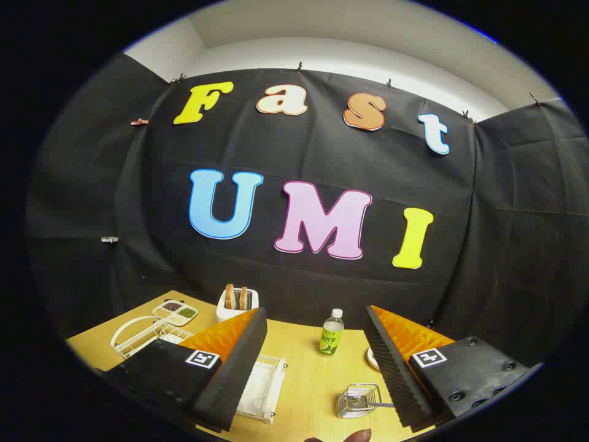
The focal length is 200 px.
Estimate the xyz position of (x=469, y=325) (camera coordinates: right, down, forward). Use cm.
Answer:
(77.7, 54.6, 52.3)

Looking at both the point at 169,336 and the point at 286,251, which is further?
the point at 286,251

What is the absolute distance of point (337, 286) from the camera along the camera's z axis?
2.507 feet

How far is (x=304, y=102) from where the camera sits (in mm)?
763

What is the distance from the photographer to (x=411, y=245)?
29.71 inches

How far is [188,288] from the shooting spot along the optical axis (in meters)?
0.79

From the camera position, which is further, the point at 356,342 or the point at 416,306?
the point at 416,306

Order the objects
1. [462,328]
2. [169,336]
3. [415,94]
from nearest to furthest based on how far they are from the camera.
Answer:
[169,336] → [462,328] → [415,94]

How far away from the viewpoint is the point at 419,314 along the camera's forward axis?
75.7cm

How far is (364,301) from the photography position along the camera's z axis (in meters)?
0.76

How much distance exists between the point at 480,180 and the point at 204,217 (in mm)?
1358

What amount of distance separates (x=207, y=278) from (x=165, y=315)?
0.29 metres

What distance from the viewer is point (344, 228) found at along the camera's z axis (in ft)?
2.49

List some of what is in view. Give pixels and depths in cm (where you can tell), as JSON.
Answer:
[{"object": "white wire dish rack", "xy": [262, 388]}, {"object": "wooden table", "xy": [314, 381]}, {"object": "spoon handle", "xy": [383, 405]}, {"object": "white plate", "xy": [371, 358]}, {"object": "small wire basket", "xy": [355, 400]}, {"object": "white toaster", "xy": [237, 306], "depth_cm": 54.5}]

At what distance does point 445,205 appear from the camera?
749mm

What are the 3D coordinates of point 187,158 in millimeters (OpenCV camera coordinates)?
(-490, -321, 774)

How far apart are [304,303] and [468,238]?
34.33 inches

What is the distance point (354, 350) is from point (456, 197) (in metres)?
0.92
